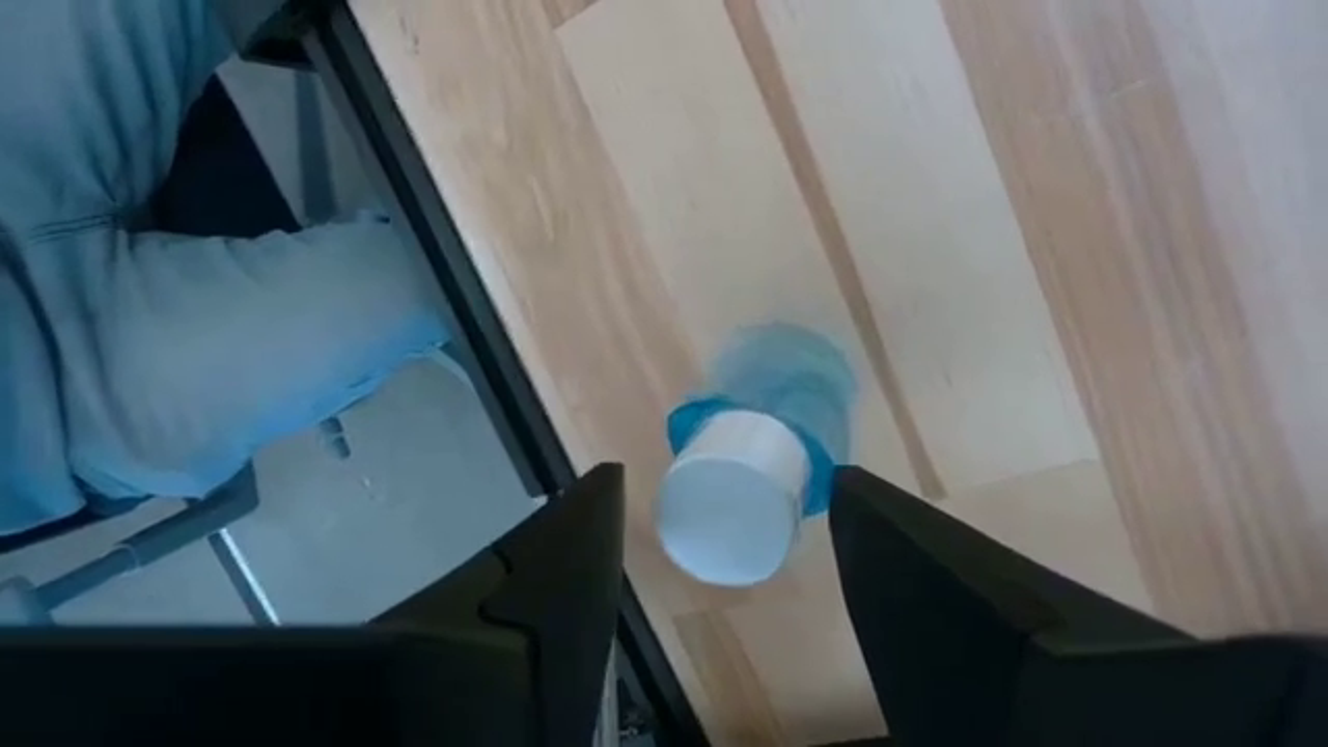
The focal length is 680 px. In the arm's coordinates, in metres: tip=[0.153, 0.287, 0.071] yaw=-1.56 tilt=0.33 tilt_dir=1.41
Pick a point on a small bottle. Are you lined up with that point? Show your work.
Small bottle: at (745, 476)
Going straight down, the gripper lands at: (729, 490)
Error right in the image ≈ 0.004 m
Error up in the image ≈ 0.005 m
Image right, in the arm's axes = (cos(yaw), sin(yaw)) = (cos(-1.56), sin(-1.56)) = (0.011, -1.000)
Image up, in the arm's axes = (-sin(yaw), cos(yaw)) = (1.000, 0.011)
Move = error right × image right + error up × image up = 0.004 × (0.011, -1.000) + 0.005 × (1.000, 0.011) = (0.005, -0.004) m
New position = tip + move = (0.153, 0.287) + (0.005, -0.004) = (0.158, 0.283) m
Distance to move = √(0.005² + (-0.004)²) = 0.006 m
Lined up (within 0.02 m)? 0.006 < 0.02, so yes
